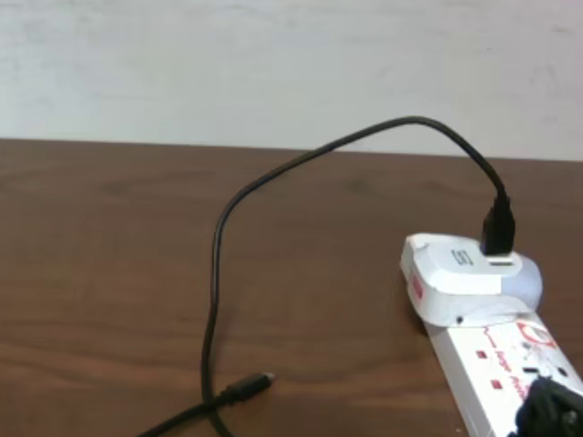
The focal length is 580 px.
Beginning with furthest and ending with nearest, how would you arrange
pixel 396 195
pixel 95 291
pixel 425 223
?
pixel 396 195 > pixel 425 223 > pixel 95 291

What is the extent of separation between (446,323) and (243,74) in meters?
0.33

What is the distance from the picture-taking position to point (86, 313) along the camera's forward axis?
0.36 meters

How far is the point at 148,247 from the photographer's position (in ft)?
1.41

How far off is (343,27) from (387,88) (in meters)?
0.07

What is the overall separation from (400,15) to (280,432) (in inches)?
16.14

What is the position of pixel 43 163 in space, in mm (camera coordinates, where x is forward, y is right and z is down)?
(541, -243, -54)

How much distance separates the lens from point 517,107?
23.87 inches

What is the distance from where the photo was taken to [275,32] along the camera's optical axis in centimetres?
55.6

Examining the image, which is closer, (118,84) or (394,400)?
(394,400)

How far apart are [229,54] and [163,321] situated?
0.30 m

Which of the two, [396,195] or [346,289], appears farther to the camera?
[396,195]

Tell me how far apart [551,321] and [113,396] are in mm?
281

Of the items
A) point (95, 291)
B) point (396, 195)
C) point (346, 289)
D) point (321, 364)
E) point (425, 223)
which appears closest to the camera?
point (321, 364)

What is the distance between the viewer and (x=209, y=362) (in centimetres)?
33.2

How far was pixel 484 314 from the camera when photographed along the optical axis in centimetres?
34.1

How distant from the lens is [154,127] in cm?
59.0

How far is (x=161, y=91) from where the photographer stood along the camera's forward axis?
573 mm

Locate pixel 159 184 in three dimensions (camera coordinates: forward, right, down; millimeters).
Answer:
(519, -121, -31)

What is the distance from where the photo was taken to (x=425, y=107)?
23.64 inches

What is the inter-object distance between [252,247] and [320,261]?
2.06 inches

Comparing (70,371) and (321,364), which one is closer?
(70,371)

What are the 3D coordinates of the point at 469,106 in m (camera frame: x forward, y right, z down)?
(0.602, 0.172, -0.110)
